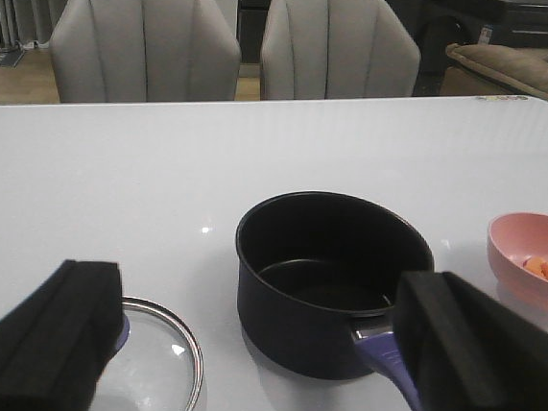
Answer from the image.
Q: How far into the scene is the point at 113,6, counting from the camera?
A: 122.8cm
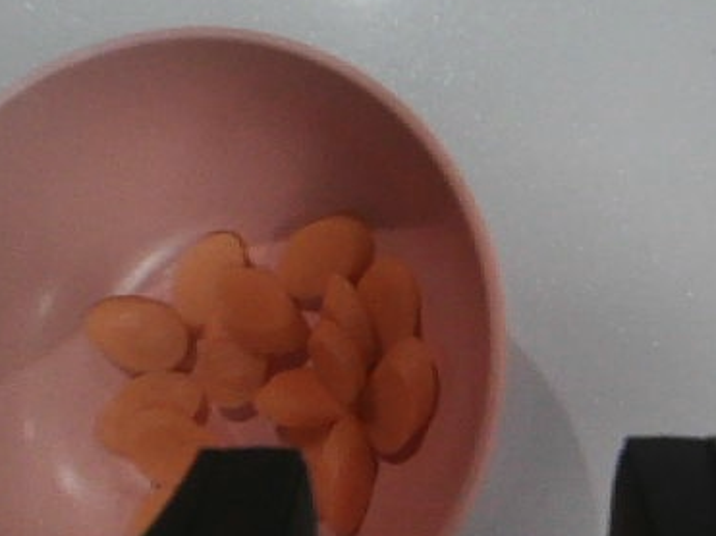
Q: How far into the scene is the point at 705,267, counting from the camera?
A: 22.3cm
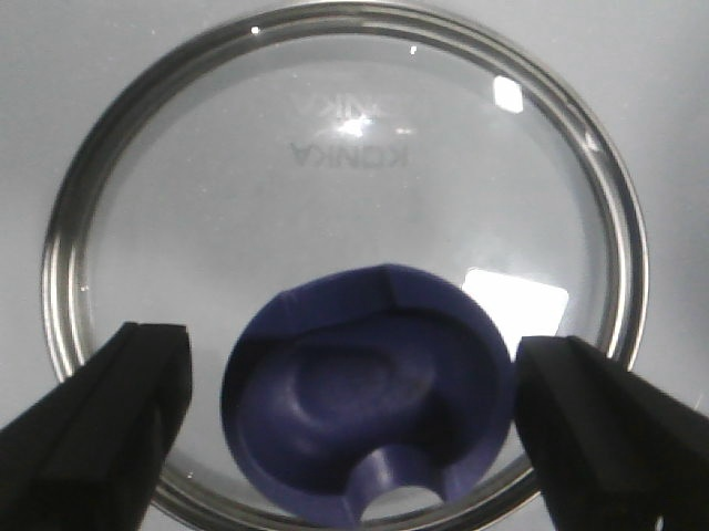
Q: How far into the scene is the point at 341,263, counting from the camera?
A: 16.8cm
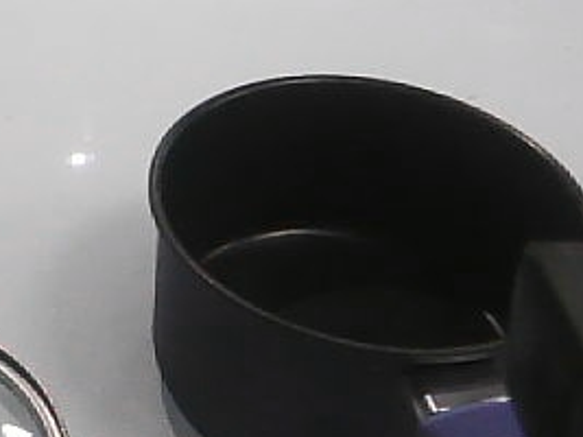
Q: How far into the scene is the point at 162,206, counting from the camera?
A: 40.3cm
